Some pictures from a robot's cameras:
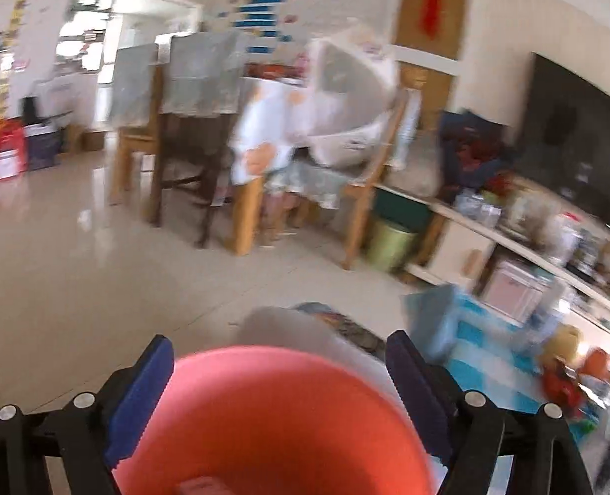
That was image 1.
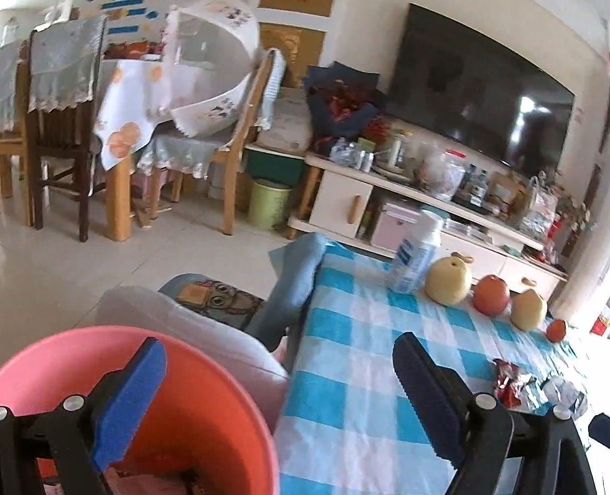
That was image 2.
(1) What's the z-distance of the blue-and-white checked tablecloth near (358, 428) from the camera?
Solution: Roughly 0.24 metres
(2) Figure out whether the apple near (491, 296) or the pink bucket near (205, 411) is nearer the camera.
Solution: The pink bucket
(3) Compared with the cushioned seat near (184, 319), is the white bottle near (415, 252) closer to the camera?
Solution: No
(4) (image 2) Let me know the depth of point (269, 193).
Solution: Roughly 1.53 metres
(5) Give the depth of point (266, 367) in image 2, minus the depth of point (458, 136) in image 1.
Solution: -1.02 metres
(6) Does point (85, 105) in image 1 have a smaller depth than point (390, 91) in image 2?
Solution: No
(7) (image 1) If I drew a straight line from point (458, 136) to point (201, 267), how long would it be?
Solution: Roughly 1.36 metres
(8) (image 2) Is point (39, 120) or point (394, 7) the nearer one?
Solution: Point (39, 120)
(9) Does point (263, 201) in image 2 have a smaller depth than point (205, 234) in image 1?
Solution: No
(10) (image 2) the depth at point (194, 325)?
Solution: Roughly 0.28 metres
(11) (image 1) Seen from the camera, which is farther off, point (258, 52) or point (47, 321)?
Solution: Point (258, 52)
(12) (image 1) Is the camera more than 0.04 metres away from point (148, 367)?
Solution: Yes
